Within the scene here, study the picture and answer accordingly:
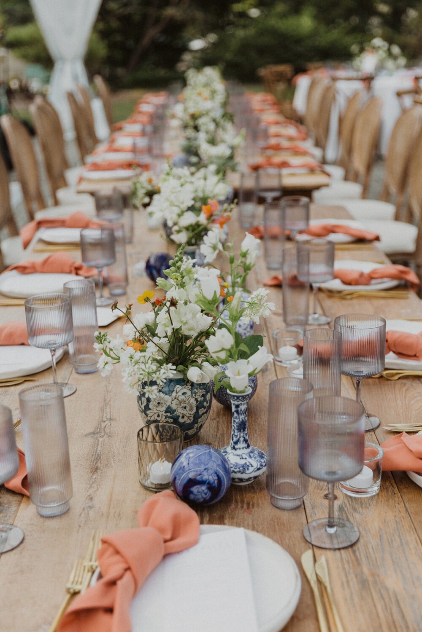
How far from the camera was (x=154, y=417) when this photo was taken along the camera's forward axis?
121 centimetres

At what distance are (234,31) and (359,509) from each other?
1579 centimetres

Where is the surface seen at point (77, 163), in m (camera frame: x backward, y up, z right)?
(-7.96, 1.74, -1.52)

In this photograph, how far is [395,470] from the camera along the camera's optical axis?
46.0 inches

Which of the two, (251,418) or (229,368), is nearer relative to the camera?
(229,368)

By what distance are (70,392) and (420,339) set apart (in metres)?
0.77

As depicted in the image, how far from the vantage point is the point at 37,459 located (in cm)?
102

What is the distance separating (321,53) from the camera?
14.8 metres

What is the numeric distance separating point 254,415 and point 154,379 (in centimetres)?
28

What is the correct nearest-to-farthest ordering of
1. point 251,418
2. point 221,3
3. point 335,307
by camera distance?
point 251,418, point 335,307, point 221,3

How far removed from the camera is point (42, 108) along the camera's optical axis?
4207 millimetres

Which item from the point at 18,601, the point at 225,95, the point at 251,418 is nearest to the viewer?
the point at 18,601

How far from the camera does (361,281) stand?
200 centimetres

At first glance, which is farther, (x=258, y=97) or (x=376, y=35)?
(x=376, y=35)

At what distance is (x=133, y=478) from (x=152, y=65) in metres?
15.9

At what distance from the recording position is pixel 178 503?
3.28 ft

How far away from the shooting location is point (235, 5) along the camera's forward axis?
15.3m

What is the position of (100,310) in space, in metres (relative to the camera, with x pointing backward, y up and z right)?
(-1.85, 0.01, -0.29)

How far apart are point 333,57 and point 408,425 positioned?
14.8 metres

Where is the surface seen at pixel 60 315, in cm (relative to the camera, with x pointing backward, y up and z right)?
(-137, 0, -29)

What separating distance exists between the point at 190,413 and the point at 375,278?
1004 millimetres

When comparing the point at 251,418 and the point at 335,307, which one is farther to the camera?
the point at 335,307

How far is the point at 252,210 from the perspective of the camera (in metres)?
2.61
